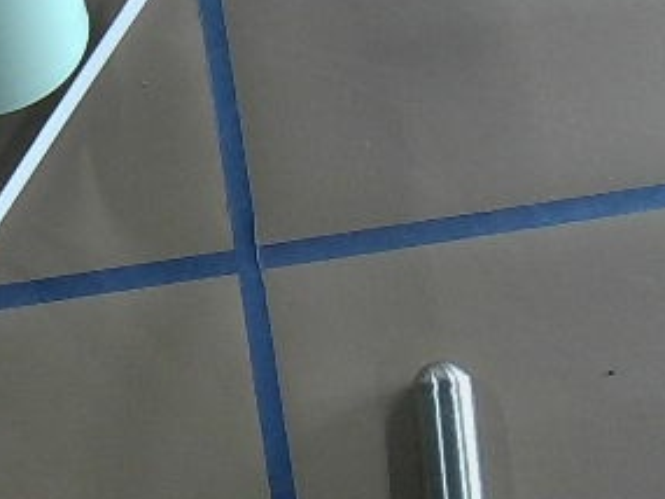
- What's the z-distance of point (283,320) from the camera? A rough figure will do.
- approximately 431 mm
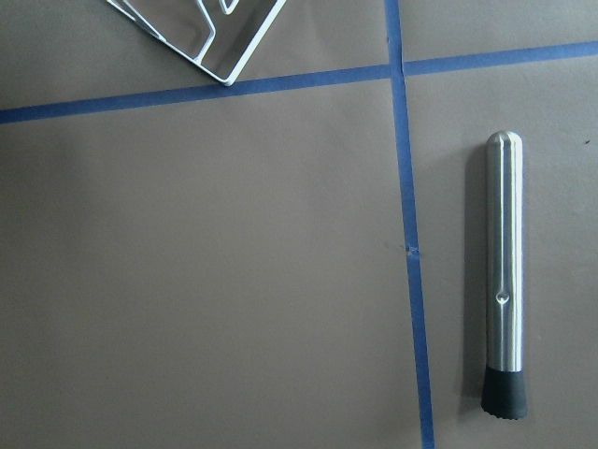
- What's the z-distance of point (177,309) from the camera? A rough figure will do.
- approximately 330 mm
